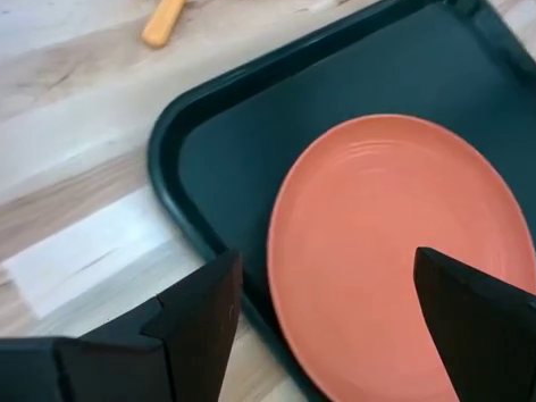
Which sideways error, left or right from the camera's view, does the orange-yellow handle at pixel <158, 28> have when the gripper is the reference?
left
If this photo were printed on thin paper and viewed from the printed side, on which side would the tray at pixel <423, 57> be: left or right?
right
